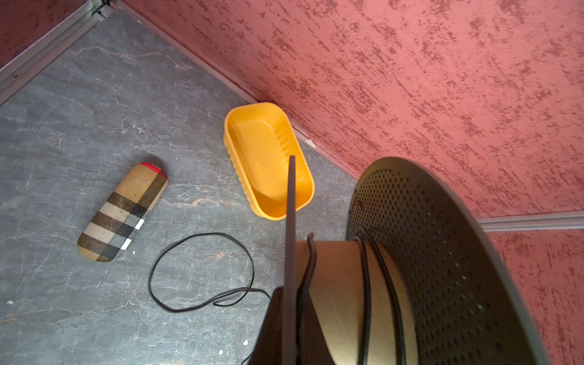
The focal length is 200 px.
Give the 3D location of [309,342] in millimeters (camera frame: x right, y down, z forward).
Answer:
(6, 47, 64)

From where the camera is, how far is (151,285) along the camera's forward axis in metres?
0.35

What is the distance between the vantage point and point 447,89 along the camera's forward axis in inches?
14.90

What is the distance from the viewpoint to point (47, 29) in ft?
1.27

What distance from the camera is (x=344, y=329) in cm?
9.8

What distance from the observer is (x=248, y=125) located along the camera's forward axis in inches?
20.19

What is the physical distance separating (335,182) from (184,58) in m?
0.49

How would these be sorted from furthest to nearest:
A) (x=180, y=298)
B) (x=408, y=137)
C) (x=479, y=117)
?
(x=408, y=137) > (x=479, y=117) > (x=180, y=298)

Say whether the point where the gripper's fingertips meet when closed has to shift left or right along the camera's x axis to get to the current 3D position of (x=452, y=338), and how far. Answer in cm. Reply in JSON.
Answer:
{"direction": "right", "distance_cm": 6.2}

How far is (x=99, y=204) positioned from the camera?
342 millimetres

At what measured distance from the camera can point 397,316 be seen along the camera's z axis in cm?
10.1

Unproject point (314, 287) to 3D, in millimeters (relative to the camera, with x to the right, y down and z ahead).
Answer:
(13, 51, 104)

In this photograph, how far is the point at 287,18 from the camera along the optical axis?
1.210 ft

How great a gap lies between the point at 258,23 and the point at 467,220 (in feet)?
1.48

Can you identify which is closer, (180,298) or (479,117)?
(180,298)

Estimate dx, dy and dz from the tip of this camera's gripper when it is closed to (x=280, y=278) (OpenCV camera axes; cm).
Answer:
(-2.1, 16.0, 38.3)

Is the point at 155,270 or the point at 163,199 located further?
the point at 163,199

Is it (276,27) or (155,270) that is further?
(276,27)

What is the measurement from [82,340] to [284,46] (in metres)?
0.57

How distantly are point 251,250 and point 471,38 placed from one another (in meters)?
0.52

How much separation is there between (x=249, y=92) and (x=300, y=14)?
23.5 centimetres

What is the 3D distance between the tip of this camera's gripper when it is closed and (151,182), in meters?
0.36

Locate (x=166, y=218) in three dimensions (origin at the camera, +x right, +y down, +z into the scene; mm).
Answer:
(-232, 66, 386)

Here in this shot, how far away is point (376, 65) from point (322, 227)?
1.244 feet

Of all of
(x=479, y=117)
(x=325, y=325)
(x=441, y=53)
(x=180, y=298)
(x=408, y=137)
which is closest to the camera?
(x=325, y=325)

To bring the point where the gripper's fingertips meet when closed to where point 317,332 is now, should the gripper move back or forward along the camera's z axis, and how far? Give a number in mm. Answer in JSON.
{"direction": "back", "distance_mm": 26}

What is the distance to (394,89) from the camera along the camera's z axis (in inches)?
16.26
